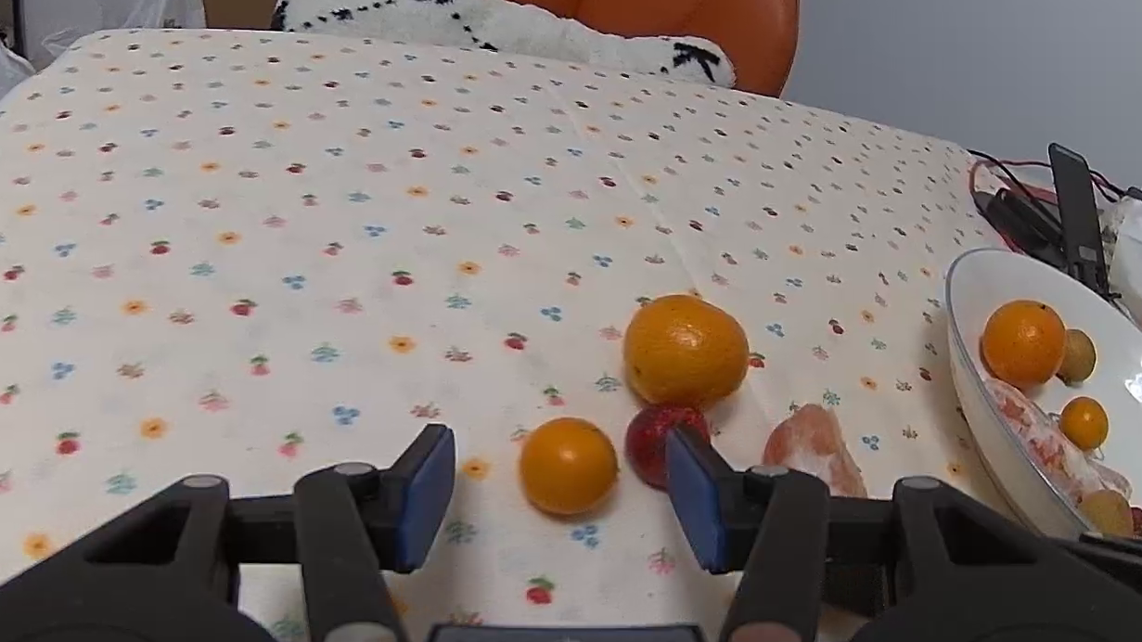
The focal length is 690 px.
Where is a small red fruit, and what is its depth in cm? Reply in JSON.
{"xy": [646, 436], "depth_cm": 18.4}
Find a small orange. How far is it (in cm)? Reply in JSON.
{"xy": [569, 461], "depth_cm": 16.6}
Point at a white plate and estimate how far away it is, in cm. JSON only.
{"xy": [1135, 374], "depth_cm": 27.2}
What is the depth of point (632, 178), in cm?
32.9
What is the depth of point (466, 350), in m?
0.213
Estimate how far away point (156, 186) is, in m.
0.235
